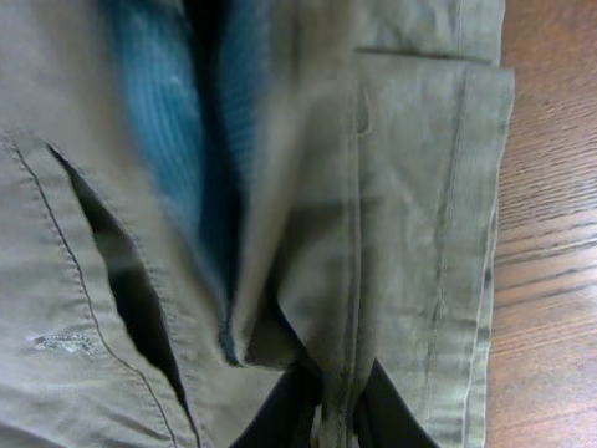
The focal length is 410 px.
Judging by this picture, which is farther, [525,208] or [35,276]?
[35,276]

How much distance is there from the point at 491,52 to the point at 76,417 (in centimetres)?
27.2

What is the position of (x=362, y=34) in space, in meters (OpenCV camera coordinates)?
(0.025, -0.074, 0.155)

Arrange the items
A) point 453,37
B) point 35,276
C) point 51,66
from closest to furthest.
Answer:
point 453,37, point 51,66, point 35,276

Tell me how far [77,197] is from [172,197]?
49mm

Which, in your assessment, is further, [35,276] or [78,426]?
[78,426]

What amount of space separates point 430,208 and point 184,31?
12.2 centimetres

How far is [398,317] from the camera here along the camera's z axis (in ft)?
0.60

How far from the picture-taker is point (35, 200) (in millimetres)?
198

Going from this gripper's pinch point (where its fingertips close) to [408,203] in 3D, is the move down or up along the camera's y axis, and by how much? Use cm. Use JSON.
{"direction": "up", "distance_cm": 4.3}

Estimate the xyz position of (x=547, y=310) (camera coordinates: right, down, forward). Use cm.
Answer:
(12.0, 4.2, 18.2)

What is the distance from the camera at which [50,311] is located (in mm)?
209

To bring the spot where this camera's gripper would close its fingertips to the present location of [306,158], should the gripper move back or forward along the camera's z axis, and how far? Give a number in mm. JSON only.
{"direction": "forward", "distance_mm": 70}

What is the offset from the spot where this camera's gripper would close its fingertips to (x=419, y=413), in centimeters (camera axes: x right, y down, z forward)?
(5.3, 6.3, 10.5)

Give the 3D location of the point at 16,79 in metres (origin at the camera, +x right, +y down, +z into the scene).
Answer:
(-0.119, -0.062, 0.183)

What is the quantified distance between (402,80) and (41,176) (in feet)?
0.54

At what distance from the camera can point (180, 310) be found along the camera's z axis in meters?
0.20

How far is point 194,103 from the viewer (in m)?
0.17

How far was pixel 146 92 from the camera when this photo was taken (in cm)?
16.9

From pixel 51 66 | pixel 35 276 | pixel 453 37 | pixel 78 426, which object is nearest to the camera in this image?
pixel 453 37

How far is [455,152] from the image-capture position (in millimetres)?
166

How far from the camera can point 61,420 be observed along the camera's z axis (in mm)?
230

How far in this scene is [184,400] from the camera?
8.39 inches

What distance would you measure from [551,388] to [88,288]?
9.27 inches

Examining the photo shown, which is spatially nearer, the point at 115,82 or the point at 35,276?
the point at 115,82

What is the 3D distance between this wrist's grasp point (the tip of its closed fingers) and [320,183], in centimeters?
8.9

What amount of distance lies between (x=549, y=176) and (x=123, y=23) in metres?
0.19
